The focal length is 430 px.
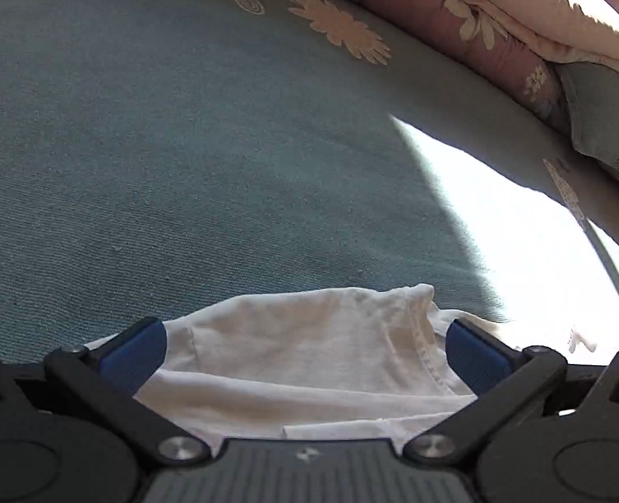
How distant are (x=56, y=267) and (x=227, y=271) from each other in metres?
0.076

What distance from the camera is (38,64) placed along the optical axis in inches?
7.85

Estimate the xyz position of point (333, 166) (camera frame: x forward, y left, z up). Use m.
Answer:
(0.278, -0.015, 0.055)

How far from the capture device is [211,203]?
0.686 feet

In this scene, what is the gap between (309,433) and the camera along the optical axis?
154mm

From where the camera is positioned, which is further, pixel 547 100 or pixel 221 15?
pixel 547 100

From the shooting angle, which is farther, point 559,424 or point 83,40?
point 83,40

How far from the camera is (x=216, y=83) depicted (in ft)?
0.882

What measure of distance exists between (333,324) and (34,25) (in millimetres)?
266

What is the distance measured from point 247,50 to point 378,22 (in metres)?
0.315

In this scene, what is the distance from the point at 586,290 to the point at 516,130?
0.289 metres

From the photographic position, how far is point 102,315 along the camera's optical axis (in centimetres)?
15.0

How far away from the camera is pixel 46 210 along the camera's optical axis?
0.523ft

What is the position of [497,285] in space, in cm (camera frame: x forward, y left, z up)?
(29.9, -13.9, -2.7)

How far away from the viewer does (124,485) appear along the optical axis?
0.171ft

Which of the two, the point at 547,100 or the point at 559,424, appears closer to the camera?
the point at 559,424

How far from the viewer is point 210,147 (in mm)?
231

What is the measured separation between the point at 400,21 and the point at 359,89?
30.0 cm

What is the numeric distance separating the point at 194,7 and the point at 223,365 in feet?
1.007

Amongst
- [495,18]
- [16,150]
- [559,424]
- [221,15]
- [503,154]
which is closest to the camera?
[559,424]

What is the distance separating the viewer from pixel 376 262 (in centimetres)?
24.5

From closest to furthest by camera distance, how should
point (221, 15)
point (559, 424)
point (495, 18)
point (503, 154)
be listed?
point (559, 424), point (221, 15), point (503, 154), point (495, 18)

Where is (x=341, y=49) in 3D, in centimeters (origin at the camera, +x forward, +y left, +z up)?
(40.9, -3.4, 20.7)
